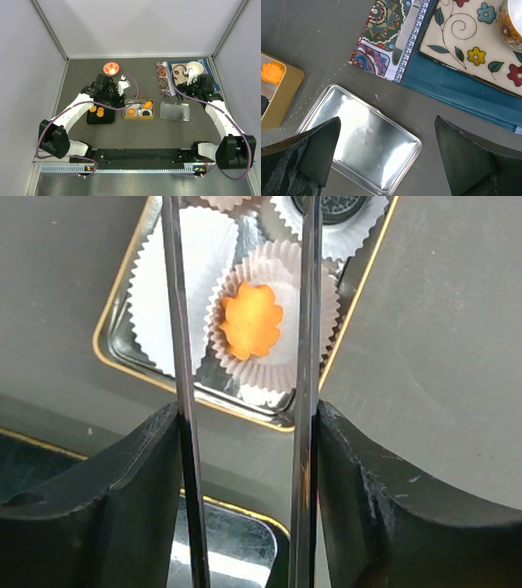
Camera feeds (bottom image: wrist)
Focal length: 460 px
Q1. Along the gripper's pointing direction, would the scalloped orange flower cookie at pixel (251, 321) lie beyond a 20 cm advance?
(A) No
(B) Yes
A1. A

